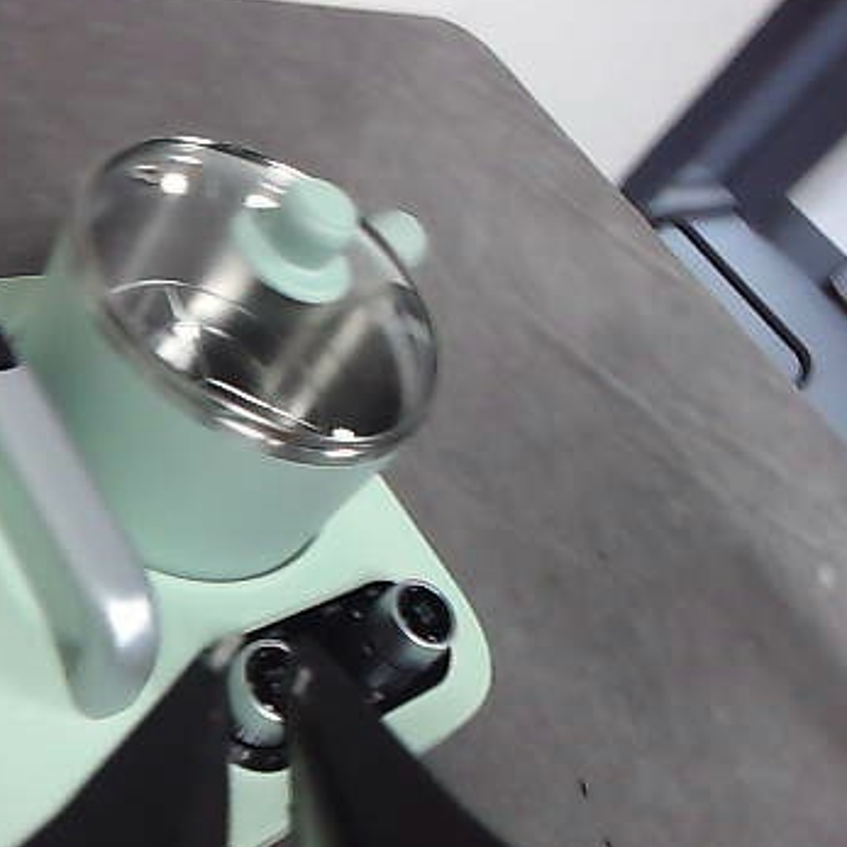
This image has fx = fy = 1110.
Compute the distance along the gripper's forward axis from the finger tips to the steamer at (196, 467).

24.7 cm

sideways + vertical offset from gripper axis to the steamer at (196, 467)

left by 2.3 cm / down by 8.0 cm

